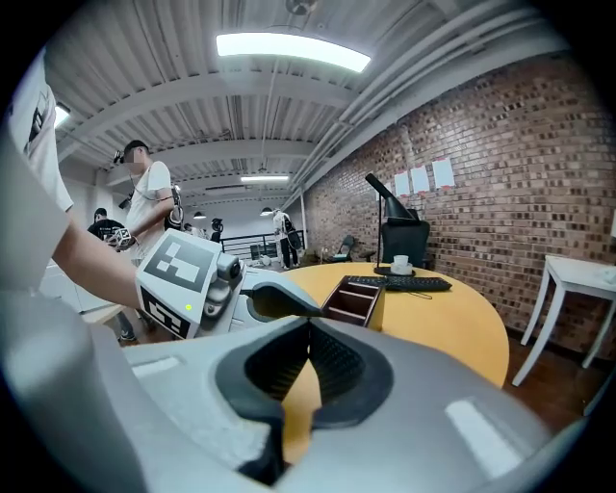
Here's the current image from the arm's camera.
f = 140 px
I wonder if point (363, 217) is further away from the camera than point (320, 248).
A: Yes
B: No
B
Measure how far point (310, 215) and point (363, 225) are from each other.
A: 1.33 metres
B: 0.35 metres
C: 2.59 metres
D: 0.68 metres
C
Determine whether point (216, 251) is positioned farther from the camera than point (193, 307).
A: No
B: Yes
B
